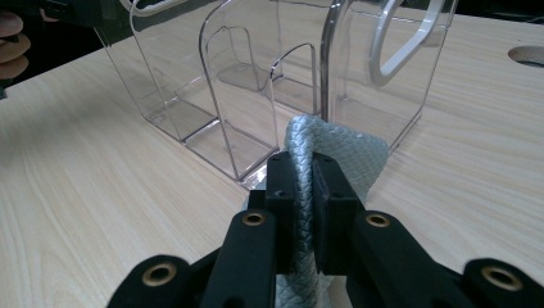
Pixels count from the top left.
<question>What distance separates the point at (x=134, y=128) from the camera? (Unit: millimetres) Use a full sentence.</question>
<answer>Seen from the camera, the point at (x=134, y=128) lies at a depth of 298 millimetres.</answer>
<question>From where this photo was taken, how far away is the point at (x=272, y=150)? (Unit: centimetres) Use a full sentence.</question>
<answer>In this image, the depth of the point at (x=272, y=150) is roughly 24.6 centimetres.</answer>
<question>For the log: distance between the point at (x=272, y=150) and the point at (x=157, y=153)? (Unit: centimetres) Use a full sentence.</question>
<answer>The 3D distance between the point at (x=272, y=150) and the point at (x=157, y=153) comes to 11.1 centimetres.</answer>
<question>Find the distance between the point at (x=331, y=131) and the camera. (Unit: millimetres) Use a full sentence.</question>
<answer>Looking through the camera, the point at (x=331, y=131) is about 114 millimetres away.</answer>
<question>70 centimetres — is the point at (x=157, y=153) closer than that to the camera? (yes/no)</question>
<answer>yes</answer>
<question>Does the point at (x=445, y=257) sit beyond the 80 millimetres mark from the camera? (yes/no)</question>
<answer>yes</answer>
